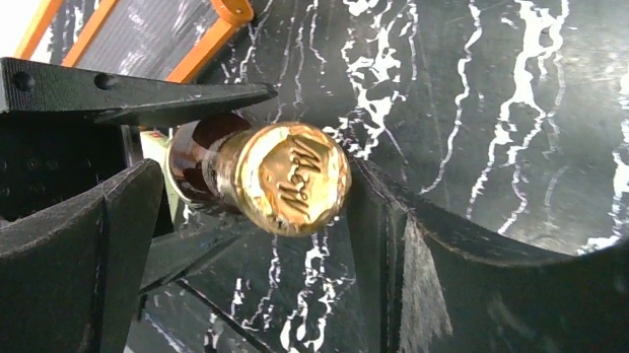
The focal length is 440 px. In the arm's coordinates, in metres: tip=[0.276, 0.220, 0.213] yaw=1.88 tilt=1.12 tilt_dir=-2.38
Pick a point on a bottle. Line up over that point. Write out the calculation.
Bottle: at (265, 172)
Going straight down, the gripper lands at: (460, 156)
Offset right in the picture ≈ 0.028 m (as if seen from straight overhead; perspective puts the point's pixel left of the landing spot)
Offset up in the picture ≈ 0.002 m
Picture right, in the arm's axes = (cos(yaw), sin(yaw)) = (cos(1.88), sin(1.88)) = (-0.304, 0.953)
Picture up, in the arm's axes = (-sin(yaw), cos(yaw)) = (-0.953, -0.304)
Move = offset right · picture right + offset up · picture up = 0.028 · (-0.304, 0.953) + 0.002 · (-0.953, -0.304) = (-0.010, 0.026) m
Target = tip + move = (0.276, 0.220) + (-0.010, 0.026) = (0.266, 0.246) m
Distance to move = √((-0.010)² + 0.026²) = 0.028 m
Lined up to begin with (within 0.02 m)? 0.028 ≥ 0.02, so no
